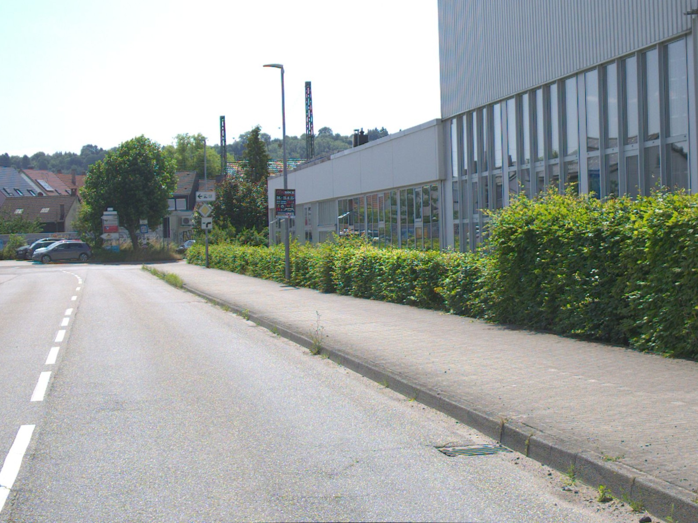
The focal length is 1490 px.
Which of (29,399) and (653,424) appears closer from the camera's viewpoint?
(653,424)

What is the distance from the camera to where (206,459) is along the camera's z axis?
1034cm

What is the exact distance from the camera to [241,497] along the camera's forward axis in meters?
8.78

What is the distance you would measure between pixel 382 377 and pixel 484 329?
4.93 meters

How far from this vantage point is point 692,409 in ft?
37.3

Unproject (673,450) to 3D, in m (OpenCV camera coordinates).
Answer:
(2.06, 1.19, 9.46)

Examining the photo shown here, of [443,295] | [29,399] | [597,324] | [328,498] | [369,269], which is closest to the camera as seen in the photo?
[328,498]

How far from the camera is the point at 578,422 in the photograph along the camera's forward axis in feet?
36.1

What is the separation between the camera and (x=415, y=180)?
4214 cm

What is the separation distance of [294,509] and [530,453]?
2.68 meters

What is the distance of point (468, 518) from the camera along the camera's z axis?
8.30 m

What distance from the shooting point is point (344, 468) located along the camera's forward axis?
10.0 metres

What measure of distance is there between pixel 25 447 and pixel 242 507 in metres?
3.02

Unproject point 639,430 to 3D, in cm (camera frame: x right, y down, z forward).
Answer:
(204, 118, 1049)

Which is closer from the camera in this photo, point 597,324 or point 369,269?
point 597,324

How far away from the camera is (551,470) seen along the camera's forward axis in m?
9.93

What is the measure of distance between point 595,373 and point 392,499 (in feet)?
19.6

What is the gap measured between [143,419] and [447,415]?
8.55ft

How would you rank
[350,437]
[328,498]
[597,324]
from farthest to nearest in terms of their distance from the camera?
1. [597,324]
2. [350,437]
3. [328,498]

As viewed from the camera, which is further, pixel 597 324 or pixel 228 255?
pixel 228 255

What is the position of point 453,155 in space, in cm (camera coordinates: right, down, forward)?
(264, -266, 3761)

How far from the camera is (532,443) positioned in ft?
34.7

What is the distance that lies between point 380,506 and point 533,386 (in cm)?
509
